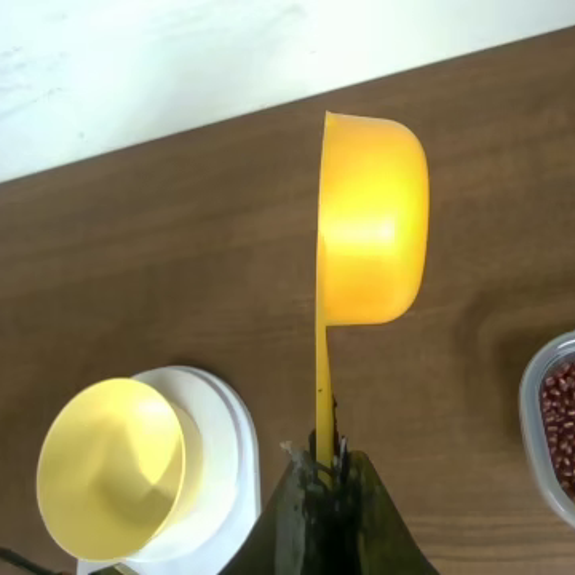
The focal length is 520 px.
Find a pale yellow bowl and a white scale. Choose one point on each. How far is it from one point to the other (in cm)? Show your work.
Pale yellow bowl: at (117, 462), depth ≈ 40.0 cm
White scale: at (195, 545), depth ≈ 37.2 cm
Difference across the image ≈ 8.5 cm
Depth difference = 40.0 - 37.2 = 2.8 cm
Straight-line distance = √(difference across the image² + depth difference²) = √(8.5² + 2.8²) = 8.9 cm
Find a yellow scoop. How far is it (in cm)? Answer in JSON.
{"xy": [372, 186], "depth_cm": 11.0}
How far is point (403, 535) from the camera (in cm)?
6.3
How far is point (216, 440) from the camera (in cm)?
38.7
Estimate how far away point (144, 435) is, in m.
0.400
